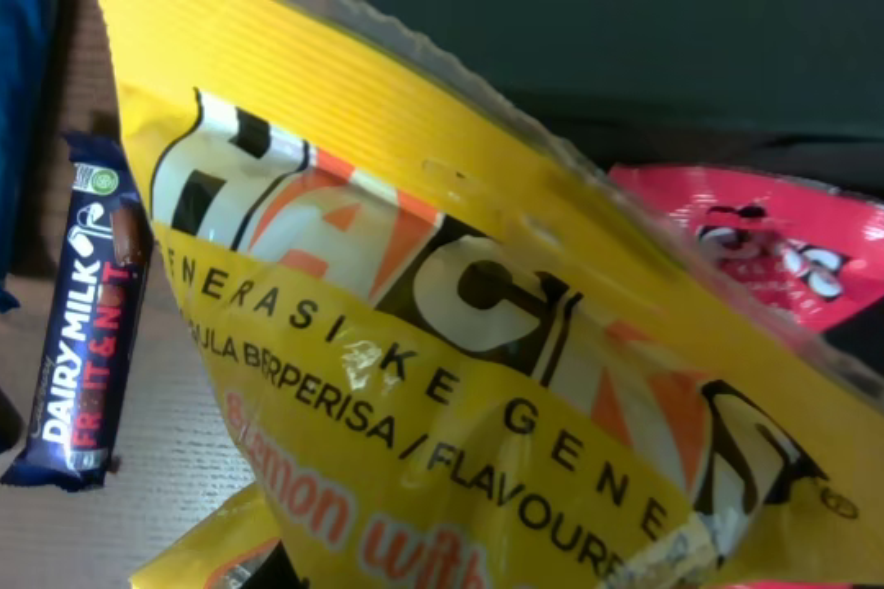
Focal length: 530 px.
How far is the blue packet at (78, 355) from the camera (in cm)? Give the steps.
True size: about 13.4 cm
Opposite edges: (54, 483), (118, 147)
Apparent size = sqrt((118 - 54)^2 + (483 - 147)^2) = 342 px
Distance = focal length * true size / apparent size = 530 * 13.4 / 342 = 20.8 cm
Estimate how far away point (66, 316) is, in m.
0.204
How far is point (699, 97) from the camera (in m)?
0.132
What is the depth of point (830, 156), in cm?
13.9
